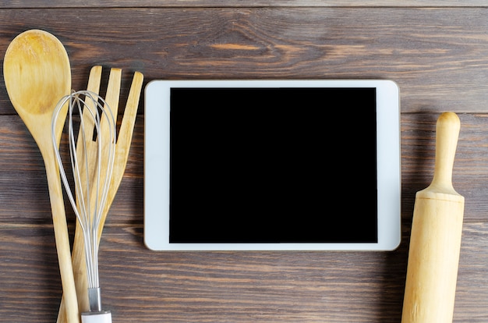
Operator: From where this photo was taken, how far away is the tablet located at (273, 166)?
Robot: 544 millimetres
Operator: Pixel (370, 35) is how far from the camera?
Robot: 559 millimetres
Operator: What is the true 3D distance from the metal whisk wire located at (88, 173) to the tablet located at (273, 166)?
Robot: 145 millimetres
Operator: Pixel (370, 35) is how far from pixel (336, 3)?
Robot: 38 millimetres
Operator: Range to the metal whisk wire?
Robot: 543 millimetres
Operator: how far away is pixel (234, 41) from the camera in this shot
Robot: 562 millimetres
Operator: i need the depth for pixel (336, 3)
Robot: 561 millimetres
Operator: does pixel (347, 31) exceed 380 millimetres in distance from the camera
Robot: Yes
